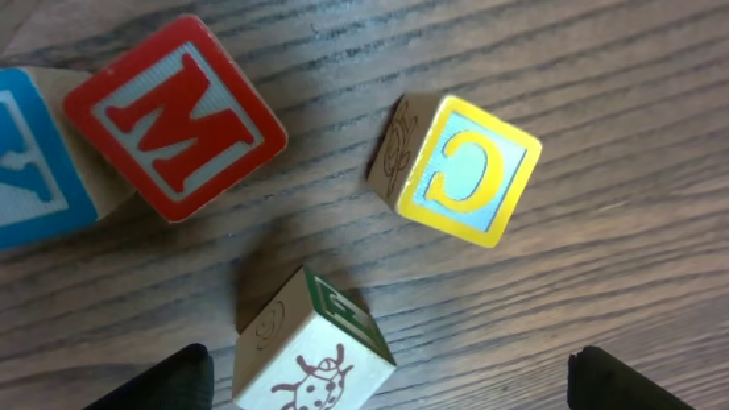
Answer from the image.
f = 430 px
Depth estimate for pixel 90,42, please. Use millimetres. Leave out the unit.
105
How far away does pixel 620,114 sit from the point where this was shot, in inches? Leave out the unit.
5.5
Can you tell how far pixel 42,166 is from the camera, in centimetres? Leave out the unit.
8.1
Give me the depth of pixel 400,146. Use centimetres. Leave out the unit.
10.7
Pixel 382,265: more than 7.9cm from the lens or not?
yes
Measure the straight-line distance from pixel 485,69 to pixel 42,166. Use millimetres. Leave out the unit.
110
